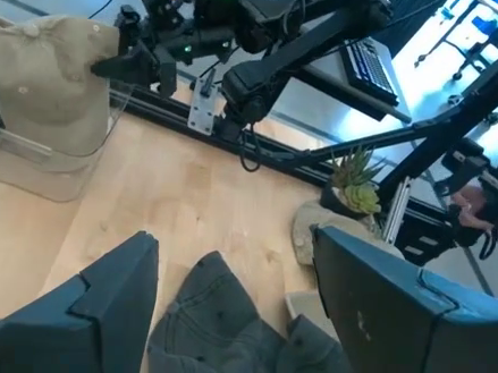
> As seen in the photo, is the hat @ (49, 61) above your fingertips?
Yes
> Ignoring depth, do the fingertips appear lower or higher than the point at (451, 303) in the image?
Higher
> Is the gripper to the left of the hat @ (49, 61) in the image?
No
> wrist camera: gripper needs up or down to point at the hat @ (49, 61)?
up
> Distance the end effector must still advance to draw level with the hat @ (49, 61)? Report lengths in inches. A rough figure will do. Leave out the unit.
14
